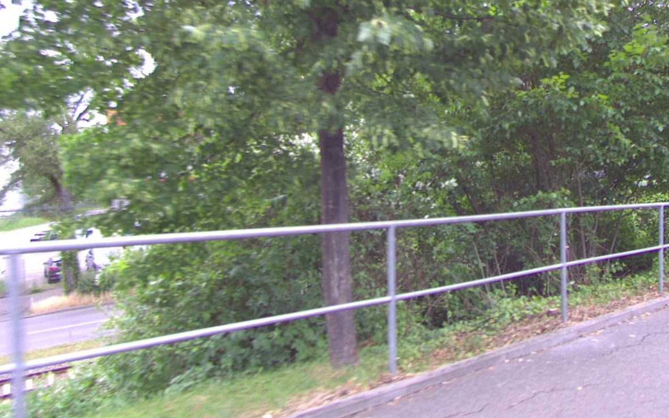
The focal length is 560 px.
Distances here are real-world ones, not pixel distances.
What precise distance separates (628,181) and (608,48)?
11.3 ft

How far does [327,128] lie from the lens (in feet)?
12.4

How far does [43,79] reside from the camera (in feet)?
14.5

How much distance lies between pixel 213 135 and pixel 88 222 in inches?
50.0

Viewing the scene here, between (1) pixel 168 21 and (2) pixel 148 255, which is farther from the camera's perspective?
(2) pixel 148 255

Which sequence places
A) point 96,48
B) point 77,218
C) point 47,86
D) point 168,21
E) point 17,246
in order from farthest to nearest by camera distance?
point 77,218, point 47,86, point 168,21, point 96,48, point 17,246

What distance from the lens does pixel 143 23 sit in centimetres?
388

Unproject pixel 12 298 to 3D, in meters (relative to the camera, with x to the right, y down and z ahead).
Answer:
(-17.68, 4.66, 32.30)

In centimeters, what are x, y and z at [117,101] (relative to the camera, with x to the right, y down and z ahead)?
(-171, -83, 452)

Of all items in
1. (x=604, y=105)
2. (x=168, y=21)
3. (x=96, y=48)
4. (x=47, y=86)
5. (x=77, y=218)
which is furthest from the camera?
(x=604, y=105)

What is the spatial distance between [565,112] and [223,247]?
467 centimetres

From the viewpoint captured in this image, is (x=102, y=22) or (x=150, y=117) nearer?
(x=102, y=22)

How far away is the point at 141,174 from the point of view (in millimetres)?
4153

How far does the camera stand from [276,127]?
3.55m

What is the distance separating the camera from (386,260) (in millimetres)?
7945

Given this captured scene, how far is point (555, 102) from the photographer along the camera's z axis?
6934 mm

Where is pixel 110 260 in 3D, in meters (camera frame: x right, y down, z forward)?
(-3.09, 0.68, 8.06)

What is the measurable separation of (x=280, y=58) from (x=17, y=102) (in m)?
1.87

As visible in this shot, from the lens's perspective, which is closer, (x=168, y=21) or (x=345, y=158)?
(x=168, y=21)

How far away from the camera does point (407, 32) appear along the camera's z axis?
9.48 ft

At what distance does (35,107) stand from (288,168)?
5.99 feet

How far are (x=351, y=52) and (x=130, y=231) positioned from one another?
2.65m

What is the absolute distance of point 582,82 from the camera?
7481mm
